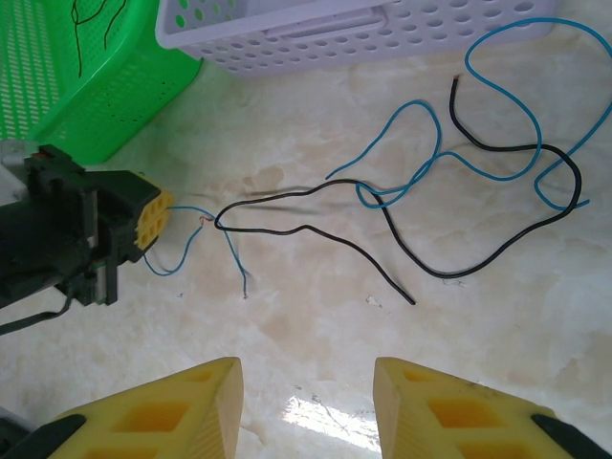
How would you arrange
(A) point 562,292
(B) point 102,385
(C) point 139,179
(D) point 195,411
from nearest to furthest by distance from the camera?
(D) point 195,411, (A) point 562,292, (C) point 139,179, (B) point 102,385

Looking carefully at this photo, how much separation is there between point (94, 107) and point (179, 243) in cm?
13.3

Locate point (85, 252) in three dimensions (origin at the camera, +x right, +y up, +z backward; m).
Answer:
(-0.141, -0.012, -0.238)

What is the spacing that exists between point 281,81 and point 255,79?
0.091 feet

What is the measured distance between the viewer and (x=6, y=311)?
1.577 ft

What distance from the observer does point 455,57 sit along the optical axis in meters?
0.245

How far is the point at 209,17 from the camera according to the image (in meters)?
0.302

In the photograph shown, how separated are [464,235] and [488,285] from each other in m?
0.032

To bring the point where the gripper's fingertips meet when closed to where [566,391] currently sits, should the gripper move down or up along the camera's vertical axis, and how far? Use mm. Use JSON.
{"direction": "down", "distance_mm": 48}

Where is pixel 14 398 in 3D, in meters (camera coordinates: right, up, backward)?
(-0.350, -0.198, -0.448)

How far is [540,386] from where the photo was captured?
20.3 cm

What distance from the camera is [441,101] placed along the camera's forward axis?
0.808ft

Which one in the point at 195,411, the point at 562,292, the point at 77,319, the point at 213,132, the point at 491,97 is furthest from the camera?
the point at 77,319

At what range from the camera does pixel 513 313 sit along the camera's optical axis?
213 mm

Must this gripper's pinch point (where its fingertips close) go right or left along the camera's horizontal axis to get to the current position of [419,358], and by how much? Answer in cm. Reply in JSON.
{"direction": "right", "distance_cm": 7.0}

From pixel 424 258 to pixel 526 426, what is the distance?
0.185 metres

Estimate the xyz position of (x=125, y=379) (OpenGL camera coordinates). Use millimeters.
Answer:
(-174, -140, -359)

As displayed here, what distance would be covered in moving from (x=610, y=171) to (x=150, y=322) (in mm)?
364

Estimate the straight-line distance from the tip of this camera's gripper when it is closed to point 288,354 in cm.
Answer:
19.4

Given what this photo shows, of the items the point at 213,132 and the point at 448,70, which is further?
the point at 213,132

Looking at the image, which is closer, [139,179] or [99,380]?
[139,179]

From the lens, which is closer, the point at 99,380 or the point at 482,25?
the point at 482,25

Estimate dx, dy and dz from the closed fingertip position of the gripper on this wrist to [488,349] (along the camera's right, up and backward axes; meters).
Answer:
(0.105, -0.032, -0.124)

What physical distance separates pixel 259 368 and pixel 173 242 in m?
0.143

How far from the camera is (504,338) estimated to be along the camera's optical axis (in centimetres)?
21.4

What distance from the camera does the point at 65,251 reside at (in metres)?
0.225

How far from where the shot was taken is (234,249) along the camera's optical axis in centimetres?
31.4
